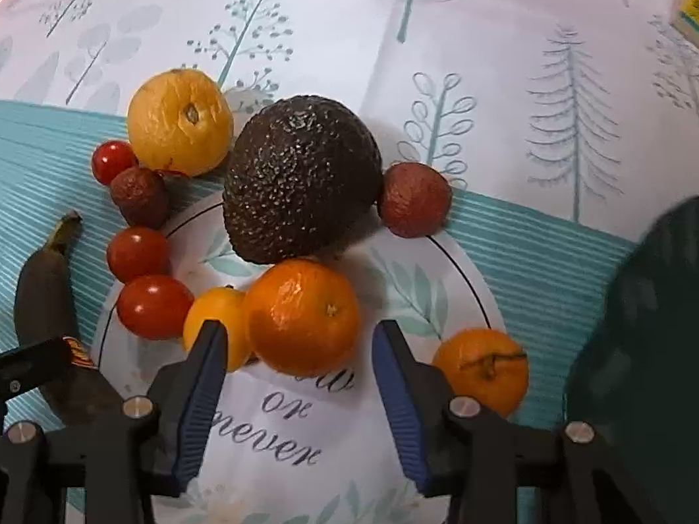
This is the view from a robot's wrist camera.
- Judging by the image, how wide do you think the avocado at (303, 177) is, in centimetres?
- ~6.2 cm
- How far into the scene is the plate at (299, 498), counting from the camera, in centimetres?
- ~14.3 cm
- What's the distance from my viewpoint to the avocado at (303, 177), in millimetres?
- ~142 mm
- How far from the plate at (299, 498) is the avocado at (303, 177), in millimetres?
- ~133 mm
